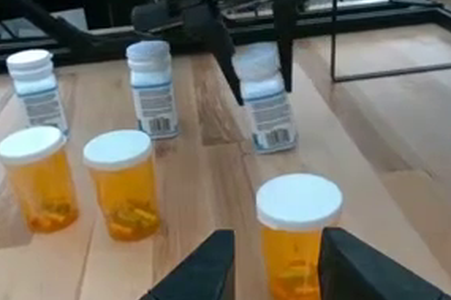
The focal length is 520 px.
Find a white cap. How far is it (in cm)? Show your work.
Position in the image: (298, 199)
Endpoints: (257, 202), (341, 202)
Apparent size = 341 − 257 = 84 px
Physical size ≈ 4.3 cm
Distance from the camera = focal length × physical size ÷ apparent size = 520 × 4.3 ÷ 84 = 26.6 cm
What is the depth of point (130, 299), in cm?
31.0
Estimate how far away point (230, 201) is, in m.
0.390
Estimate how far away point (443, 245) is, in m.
0.326
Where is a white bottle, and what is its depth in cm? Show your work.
Position in the image: (257, 59)
Endpoints: (252, 44), (276, 150)
Apparent size = √((276 − 252)² + (150 − 44)²) = 109 px
Physical size ≈ 9.2 cm
Distance from the camera = focal length × physical size ÷ apparent size = 520 × 9.2 ÷ 109 = 43.9 cm
